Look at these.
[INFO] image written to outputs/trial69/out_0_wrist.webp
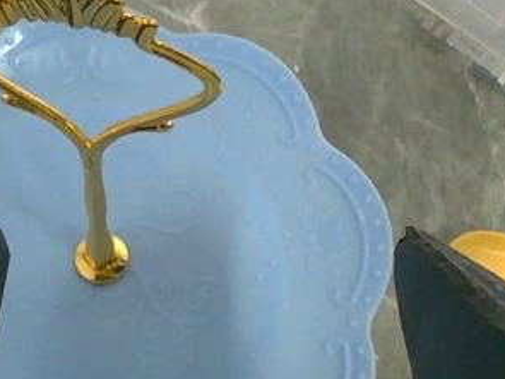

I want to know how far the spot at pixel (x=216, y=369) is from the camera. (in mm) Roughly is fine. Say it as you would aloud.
one hundred ninety-six millimetres
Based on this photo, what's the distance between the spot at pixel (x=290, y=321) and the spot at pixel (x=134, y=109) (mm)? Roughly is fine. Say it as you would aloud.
seventy-seven millimetres
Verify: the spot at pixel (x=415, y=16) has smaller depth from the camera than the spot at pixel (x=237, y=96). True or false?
false
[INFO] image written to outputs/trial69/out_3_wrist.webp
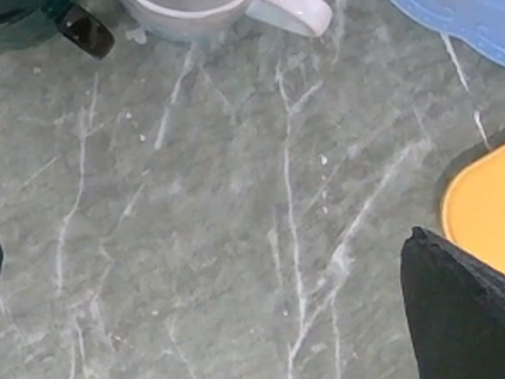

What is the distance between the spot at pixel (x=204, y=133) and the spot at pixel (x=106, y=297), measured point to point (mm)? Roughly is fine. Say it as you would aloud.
one hundred fourteen millimetres
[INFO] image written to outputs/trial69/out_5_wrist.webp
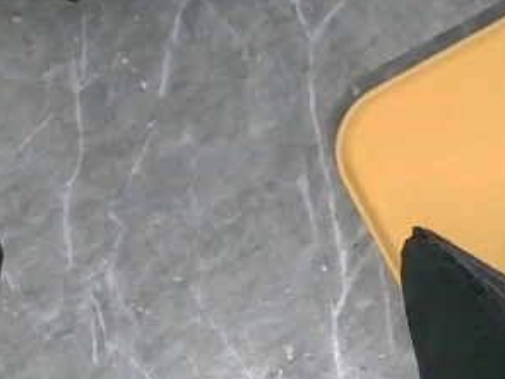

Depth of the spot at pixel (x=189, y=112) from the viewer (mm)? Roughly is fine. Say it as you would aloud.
three hundred eighty-nine millimetres
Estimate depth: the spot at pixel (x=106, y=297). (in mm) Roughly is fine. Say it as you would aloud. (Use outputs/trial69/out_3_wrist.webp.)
four hundred forty-three millimetres
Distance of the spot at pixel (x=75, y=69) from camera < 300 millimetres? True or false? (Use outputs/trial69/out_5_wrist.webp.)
false
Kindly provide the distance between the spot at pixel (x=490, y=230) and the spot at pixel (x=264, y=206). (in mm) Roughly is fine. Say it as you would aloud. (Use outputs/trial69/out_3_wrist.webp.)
one hundred forty-three millimetres
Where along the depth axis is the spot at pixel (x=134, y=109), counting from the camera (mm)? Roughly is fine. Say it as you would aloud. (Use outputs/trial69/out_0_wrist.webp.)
two hundred twenty-one millimetres
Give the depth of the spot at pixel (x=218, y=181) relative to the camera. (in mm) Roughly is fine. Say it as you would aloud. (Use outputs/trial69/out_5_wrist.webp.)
three hundred ninety-four millimetres
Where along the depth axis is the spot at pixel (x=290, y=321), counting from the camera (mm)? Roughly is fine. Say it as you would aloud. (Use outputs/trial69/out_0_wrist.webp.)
two hundred three millimetres
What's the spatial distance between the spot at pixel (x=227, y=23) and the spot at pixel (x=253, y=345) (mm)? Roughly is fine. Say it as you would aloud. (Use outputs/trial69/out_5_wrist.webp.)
one hundred seventy-three millimetres
